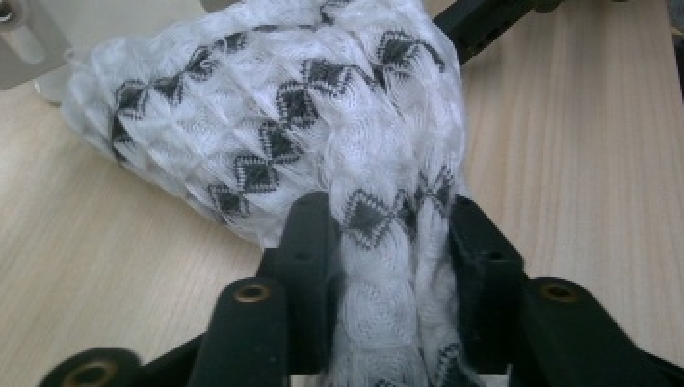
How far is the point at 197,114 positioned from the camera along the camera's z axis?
10.1 centimetres

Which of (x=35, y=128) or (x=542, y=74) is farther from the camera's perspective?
(x=542, y=74)

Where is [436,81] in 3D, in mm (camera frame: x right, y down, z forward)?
(21, -25, 94)

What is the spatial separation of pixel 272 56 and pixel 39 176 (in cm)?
9.5

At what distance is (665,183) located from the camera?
0.151 meters

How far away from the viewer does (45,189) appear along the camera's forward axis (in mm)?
135

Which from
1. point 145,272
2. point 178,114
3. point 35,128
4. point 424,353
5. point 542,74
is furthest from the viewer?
point 542,74

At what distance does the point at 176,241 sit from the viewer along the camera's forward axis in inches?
5.10

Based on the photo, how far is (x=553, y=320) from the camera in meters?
0.064

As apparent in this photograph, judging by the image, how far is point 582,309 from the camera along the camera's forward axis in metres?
0.066

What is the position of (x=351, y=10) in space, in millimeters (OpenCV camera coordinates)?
(2, -48, 109)

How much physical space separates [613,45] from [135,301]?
0.213 m

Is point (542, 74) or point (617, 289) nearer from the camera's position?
point (617, 289)

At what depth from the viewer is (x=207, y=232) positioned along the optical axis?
0.132 metres

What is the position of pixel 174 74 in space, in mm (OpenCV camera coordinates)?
(-44, -31, 110)

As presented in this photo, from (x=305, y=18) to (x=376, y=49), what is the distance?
0.030m

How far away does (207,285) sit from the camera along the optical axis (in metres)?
0.124

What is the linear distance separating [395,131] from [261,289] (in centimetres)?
4.4

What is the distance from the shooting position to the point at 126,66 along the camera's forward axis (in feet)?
0.366

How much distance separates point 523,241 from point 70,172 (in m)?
0.152

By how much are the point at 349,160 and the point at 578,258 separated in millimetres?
93

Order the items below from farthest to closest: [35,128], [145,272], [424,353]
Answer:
[35,128], [145,272], [424,353]

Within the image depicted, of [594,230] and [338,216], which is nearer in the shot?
[338,216]
